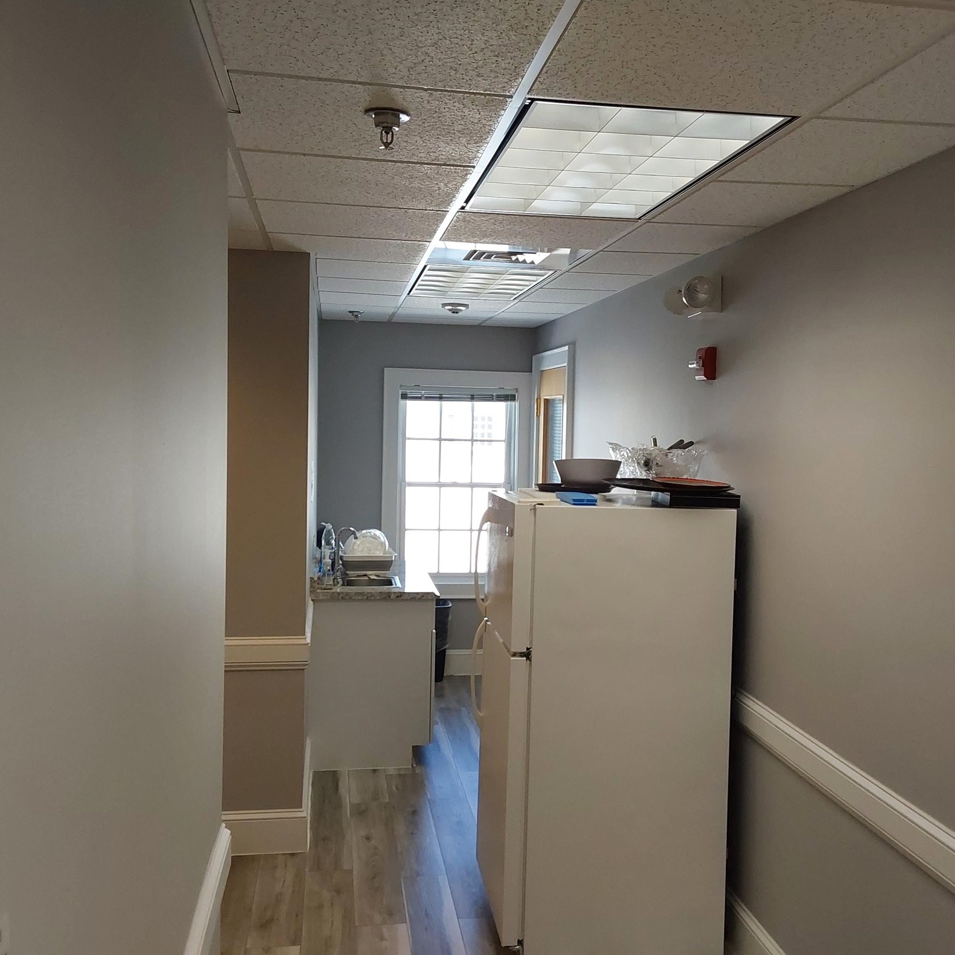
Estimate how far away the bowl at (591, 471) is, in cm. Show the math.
Opposite edges: (556, 470), (621, 464)
Physical span: about 23.3 cm
Span in the image = sqrt((621 - 556)^2 + (470 - 464)^2) = 65 px
Focal length: about 1100 px
Distance from the camera = focal length * physical span / span in the image = 1100 * 23.3 / 65 = 394.3 cm
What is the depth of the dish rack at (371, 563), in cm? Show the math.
Opposite edges: (342, 564), (393, 564)
Physical span: about 29.1 cm
Span in the image = 393 - 342 = 51 px
Distance from the camera = focal length * physical span / span in the image = 1100 * 29.1 / 51 = 627.6 cm
